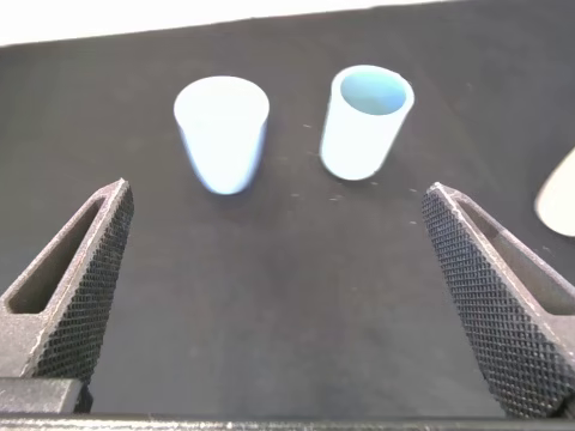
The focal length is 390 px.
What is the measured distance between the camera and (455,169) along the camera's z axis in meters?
0.453

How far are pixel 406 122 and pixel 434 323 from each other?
0.809ft

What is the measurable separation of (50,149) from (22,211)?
9.1 cm

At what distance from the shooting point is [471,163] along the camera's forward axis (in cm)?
46.0

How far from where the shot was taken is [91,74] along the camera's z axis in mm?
509

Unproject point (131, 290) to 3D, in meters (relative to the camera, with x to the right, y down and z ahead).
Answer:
(-0.147, 0.070, 0.348)

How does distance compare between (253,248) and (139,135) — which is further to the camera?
(139,135)

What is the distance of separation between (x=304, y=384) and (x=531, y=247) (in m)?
0.263

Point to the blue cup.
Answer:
[222, 132]

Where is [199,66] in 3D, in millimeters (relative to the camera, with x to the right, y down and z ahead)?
(-123, -208, 527)

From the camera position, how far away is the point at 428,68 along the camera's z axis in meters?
0.538

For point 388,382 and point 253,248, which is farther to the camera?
point 253,248

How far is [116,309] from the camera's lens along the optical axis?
337 millimetres

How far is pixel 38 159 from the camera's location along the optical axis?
423 millimetres

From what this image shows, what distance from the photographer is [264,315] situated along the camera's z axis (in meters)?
0.347

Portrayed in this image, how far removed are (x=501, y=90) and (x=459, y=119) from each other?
8.4cm

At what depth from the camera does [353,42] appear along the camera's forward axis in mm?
552

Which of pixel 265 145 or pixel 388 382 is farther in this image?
pixel 265 145
